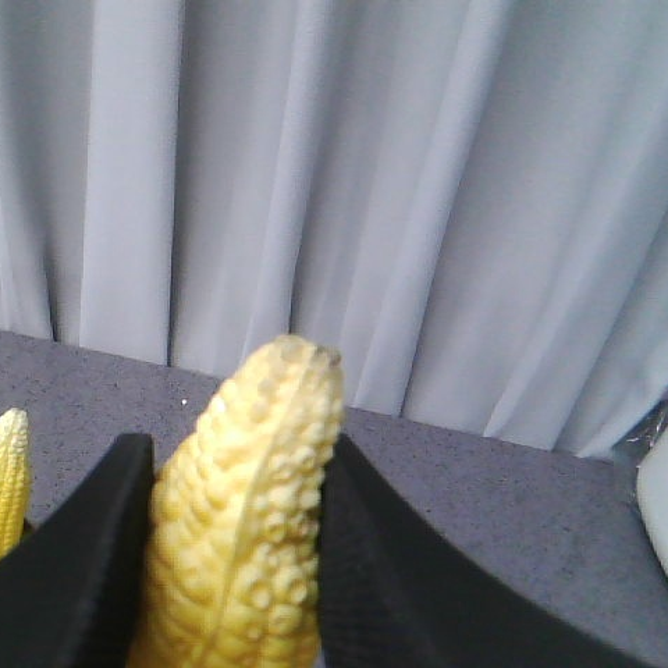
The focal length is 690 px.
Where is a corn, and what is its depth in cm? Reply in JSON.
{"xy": [230, 592], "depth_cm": 8.7}
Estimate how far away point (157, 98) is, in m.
0.580
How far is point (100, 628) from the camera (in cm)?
6.4
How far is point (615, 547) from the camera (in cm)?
61.1
